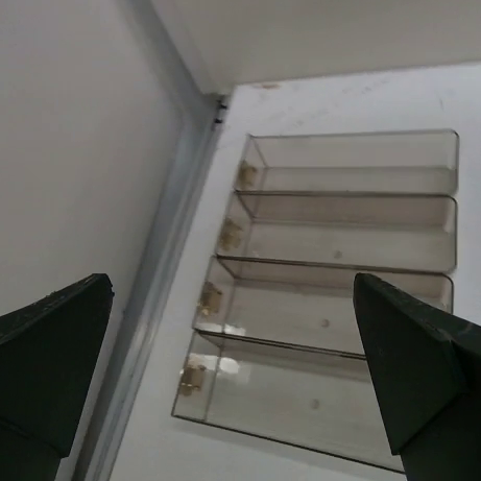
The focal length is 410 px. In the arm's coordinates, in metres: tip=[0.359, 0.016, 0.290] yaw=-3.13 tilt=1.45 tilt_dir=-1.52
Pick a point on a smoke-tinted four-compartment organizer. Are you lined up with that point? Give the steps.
Smoke-tinted four-compartment organizer: pixel (323, 210)
Going straight down, the gripper lands at: (338, 404)
Offset right in the picture: about 0.010 m (measured in the arm's xy plane; from this camera angle, the point appears left of the landing spot)
Offset up in the picture: about 0.213 m
Picture right, in the arm's axes = (cos(yaw), sin(yaw)) = (cos(-3.13), sin(-3.13)) = (-1.000, -0.012)
Picture up, in the arm's axes = (-sin(yaw), cos(yaw)) = (0.012, -1.000)
Move = offset right * picture right + offset up * picture up = 0.010 * (-1.000, -0.012) + 0.213 * (0.012, -1.000) = (-0.007, -0.213) m
New position = tip + move = (0.359, 0.016) + (-0.007, -0.213) = (0.352, -0.197) m
Distance to move = sqrt((-0.007)^2 + (-0.213)^2) = 0.213 m
Lined up (within 0.02 m)? 0.213 >= 0.02, so no
